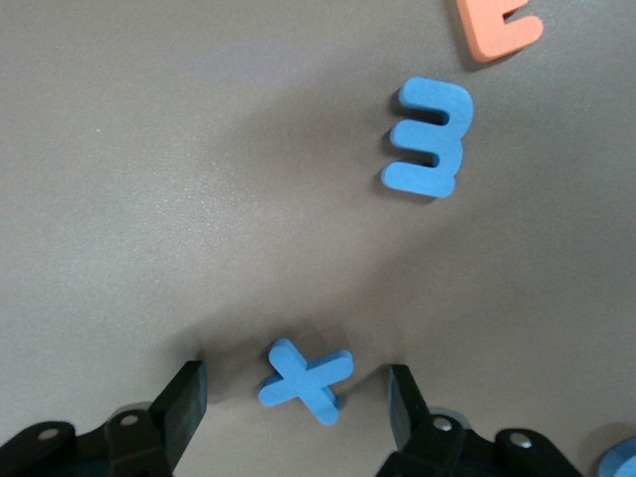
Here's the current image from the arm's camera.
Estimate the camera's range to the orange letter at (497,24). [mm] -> 120 millimetres.
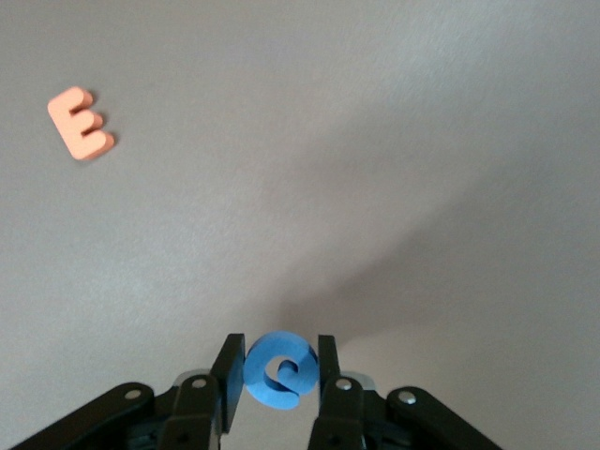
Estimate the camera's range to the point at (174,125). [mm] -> 183 millimetres.
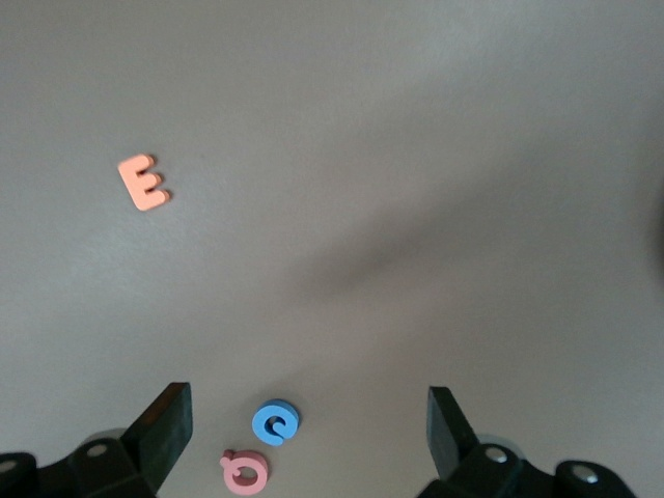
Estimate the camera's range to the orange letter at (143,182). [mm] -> 251 millimetres.
